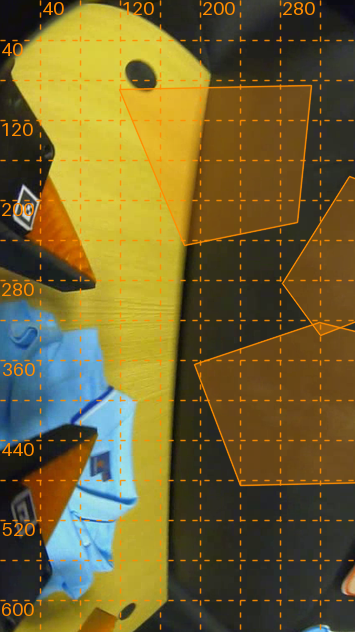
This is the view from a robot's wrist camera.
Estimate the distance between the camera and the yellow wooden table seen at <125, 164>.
22.6 cm or so.
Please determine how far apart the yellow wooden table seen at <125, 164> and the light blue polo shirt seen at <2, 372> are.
Estimated: 21.6 cm.
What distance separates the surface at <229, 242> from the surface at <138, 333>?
I get 14.0 cm.
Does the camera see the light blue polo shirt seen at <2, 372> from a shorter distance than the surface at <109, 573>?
yes
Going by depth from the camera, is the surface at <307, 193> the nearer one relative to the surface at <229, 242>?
yes
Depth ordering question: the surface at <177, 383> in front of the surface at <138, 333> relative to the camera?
no
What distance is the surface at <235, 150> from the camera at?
About 25.0 cm.
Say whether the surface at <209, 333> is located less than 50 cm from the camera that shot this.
yes
